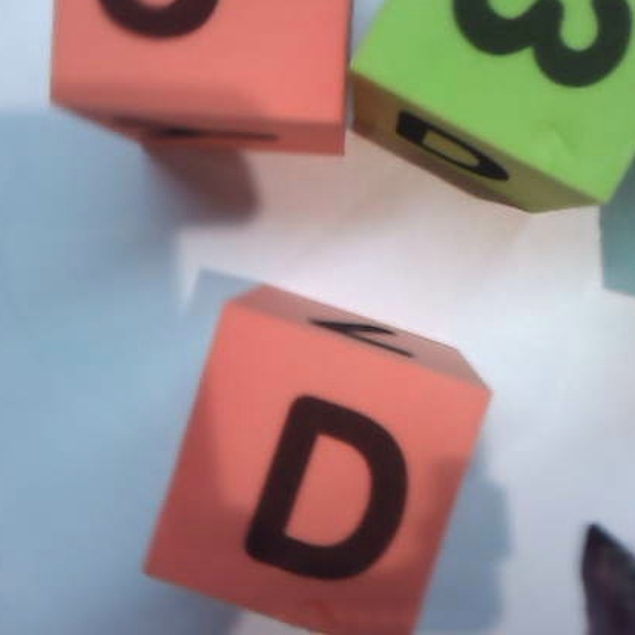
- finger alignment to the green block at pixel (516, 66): 1.5 inches right; 2.0 inches up
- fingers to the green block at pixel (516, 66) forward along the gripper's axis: 2.2 inches
